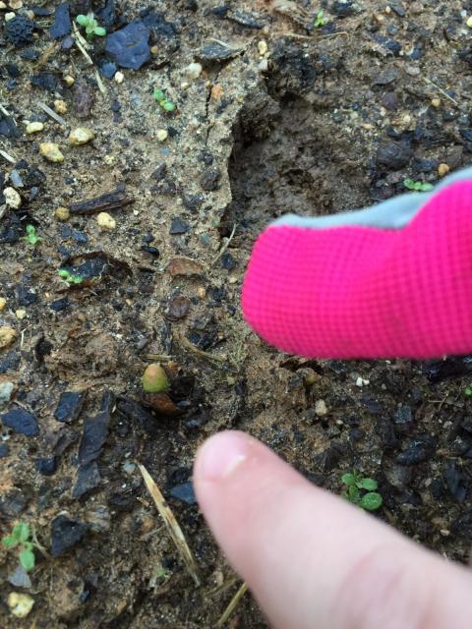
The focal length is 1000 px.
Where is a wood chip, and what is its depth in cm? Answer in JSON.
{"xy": [171, 525], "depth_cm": 21.2}
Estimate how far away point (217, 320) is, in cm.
23.1
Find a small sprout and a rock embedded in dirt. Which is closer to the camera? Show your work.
Small sprout: at (361, 490), depth ≈ 22.0 cm
Rock embedded in dirt: at (129, 45), depth ≈ 25.2 cm
Compare the depths: 22.0 < 25.2
Closer to the camera: small sprout
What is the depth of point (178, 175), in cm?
24.2
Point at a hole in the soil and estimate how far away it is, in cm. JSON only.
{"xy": [290, 165], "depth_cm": 25.0}
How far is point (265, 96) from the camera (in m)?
0.249
